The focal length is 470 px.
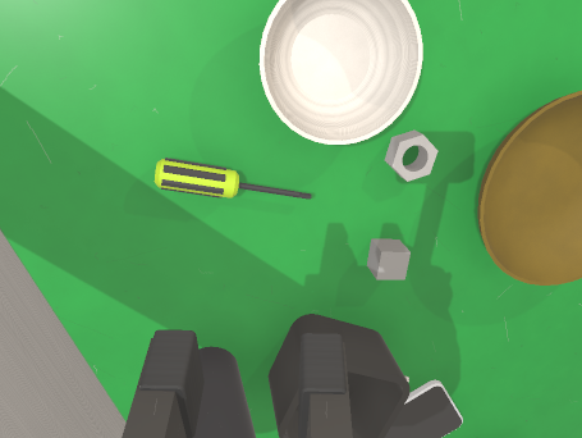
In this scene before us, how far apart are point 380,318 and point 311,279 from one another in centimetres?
7.9

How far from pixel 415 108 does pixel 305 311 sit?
0.19 meters

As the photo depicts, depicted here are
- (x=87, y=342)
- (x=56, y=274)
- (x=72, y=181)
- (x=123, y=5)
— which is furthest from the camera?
(x=87, y=342)

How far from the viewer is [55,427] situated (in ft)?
2.87

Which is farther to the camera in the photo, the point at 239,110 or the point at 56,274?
the point at 56,274

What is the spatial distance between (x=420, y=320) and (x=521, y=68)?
0.23m

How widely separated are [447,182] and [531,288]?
0.15 m

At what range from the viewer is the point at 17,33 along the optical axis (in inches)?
11.47

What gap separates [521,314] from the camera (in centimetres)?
44.8

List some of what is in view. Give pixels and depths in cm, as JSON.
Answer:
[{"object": "cup", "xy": [221, 415], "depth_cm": 32.1}, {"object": "bowl", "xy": [340, 56], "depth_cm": 32.5}, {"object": "bin", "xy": [365, 392], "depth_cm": 42.5}, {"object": "nut", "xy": [421, 160], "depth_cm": 36.0}, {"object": "screwdriver", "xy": [207, 179], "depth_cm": 32.5}, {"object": "phone", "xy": [417, 425], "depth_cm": 46.9}]

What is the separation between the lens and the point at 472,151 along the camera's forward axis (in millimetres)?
374

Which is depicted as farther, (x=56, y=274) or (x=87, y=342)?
(x=87, y=342)

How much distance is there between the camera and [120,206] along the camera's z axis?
0.34 meters

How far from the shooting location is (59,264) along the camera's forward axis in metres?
0.35

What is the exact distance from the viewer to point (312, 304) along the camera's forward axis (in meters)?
0.40

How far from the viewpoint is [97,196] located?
33.7cm

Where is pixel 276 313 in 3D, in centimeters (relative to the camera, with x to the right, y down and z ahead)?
(-1.2, 8.0, 40.0)

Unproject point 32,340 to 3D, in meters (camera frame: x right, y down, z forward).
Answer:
(-0.490, 0.229, 0.900)
